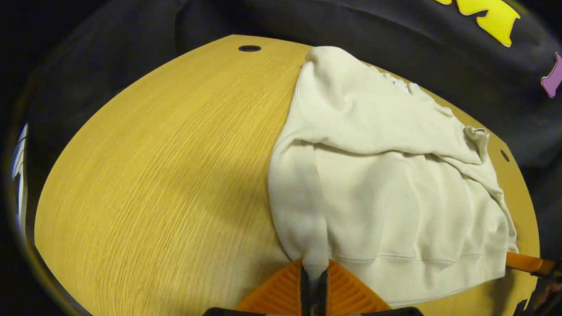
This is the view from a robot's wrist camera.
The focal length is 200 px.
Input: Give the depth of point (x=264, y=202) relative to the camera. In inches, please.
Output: The depth is 6.7 in.
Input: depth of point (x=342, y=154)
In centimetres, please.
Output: Approximately 20.6 cm.
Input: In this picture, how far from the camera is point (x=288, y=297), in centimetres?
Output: Maybe 7.4 cm.
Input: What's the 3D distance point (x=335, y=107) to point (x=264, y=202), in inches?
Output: Just about 6.5 in.
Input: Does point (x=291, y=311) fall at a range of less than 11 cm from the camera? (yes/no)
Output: yes
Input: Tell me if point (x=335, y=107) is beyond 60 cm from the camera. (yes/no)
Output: no
